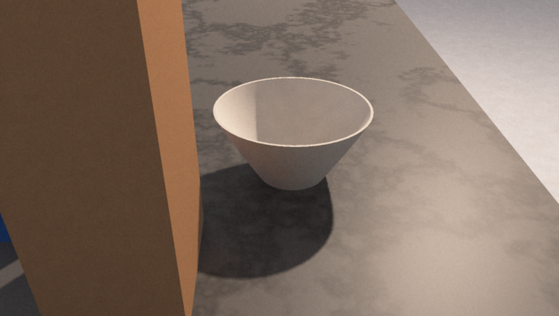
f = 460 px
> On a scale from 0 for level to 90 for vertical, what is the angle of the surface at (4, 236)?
~90°
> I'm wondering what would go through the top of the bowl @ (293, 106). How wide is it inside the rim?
~10.3 cm
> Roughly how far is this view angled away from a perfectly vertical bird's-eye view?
~58°
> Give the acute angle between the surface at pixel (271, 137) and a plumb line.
~31°
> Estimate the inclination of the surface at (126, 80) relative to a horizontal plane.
~90°
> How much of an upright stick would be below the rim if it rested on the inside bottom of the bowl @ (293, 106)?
~4.8 cm
